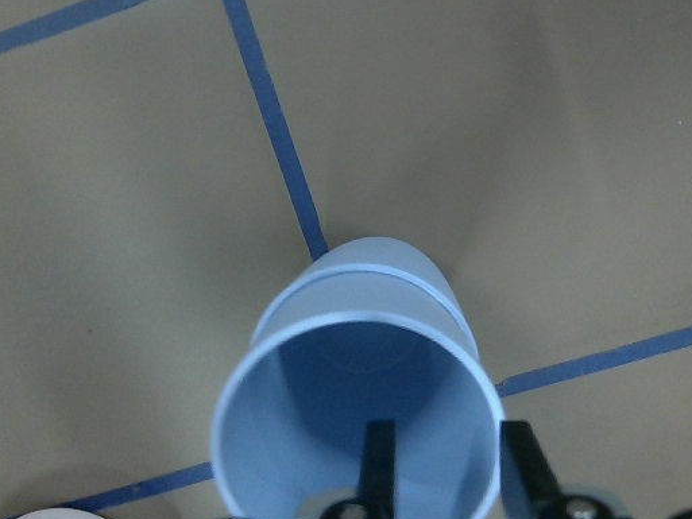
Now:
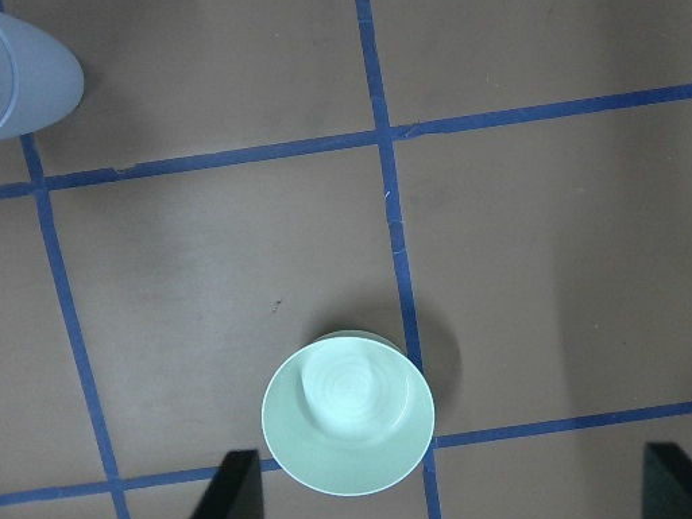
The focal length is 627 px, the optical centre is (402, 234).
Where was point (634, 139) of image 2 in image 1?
out of view
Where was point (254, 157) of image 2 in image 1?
[670, 345]
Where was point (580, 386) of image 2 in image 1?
out of view
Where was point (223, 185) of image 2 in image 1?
[628, 388]
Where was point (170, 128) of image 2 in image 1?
[552, 325]
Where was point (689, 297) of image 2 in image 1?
out of view
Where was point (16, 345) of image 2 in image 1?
out of view
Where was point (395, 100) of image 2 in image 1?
out of view
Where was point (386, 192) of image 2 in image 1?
out of view
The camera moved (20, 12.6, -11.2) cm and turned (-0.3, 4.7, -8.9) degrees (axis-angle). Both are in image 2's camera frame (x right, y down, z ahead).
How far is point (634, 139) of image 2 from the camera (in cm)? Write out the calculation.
Same point in image 1: out of view, so can't triangulate
Estimated depth ≈ 43.7 cm
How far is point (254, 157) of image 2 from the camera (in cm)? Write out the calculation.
Same point in image 1: (670, 345)
Lens distortion: small
Corrected for the turn = (670, 345) rotated by (0.3, -4.7, 8.9) degrees = (592, 373)
Parallax in x = 592 - 254 = 338 px
Pixels from centre = 592 - 402 = 190 px
Depth = (focal length × move right - pixels from centre × move ahead) / parallax = (627 × 20 - 190 × (-11.2)) / 338 = (12540 - (-2128)) / 338 = 14668 / 338 = 43.4 cm
